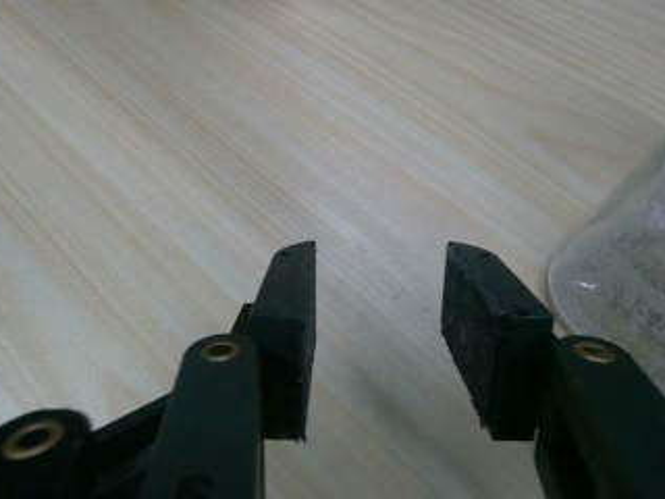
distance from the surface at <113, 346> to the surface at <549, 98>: 20 centimetres.
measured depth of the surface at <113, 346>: 14 centimetres.
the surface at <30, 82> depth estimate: 19 centimetres.
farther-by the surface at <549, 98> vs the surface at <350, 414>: 6 centimetres.
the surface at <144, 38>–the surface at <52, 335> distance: 14 centimetres.
